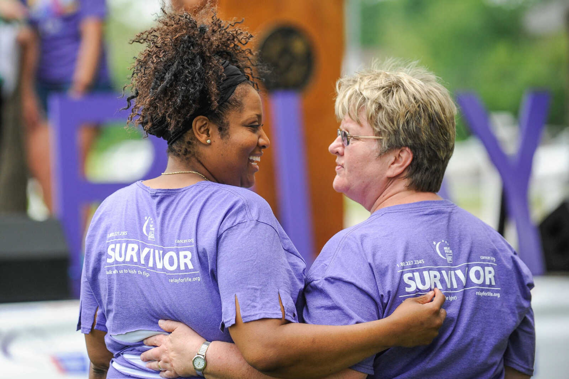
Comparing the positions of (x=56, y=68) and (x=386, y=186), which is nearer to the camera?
(x=386, y=186)

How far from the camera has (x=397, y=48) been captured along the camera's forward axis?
60937 mm

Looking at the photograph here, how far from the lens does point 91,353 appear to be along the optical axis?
3.78 m

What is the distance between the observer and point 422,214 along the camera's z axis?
340cm

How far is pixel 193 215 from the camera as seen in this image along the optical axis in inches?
121

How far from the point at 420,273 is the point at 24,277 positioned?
588cm

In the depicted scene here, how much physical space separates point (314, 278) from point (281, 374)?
369 millimetres

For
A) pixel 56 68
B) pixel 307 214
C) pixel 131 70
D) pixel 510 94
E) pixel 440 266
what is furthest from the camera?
pixel 510 94

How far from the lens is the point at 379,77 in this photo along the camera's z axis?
3.59 metres

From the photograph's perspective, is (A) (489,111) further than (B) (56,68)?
Yes

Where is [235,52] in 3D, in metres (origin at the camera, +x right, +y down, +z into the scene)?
(-0.15, -0.41, 3.65)

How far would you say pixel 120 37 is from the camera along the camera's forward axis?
2058 inches

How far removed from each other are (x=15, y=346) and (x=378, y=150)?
4037 mm

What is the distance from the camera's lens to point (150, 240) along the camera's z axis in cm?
315

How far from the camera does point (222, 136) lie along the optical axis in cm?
337

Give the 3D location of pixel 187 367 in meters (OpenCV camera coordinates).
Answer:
(-0.24, 0.44, 3.05)

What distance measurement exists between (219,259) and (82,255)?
23.8 ft

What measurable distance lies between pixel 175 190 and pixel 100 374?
945 millimetres

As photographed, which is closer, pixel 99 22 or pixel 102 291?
pixel 102 291

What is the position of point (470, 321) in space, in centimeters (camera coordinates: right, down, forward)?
(50, 35, 327)

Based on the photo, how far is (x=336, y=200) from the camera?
532 inches

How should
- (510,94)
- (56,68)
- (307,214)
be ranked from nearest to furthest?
(307,214)
(56,68)
(510,94)

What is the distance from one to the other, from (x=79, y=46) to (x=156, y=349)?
1076 centimetres
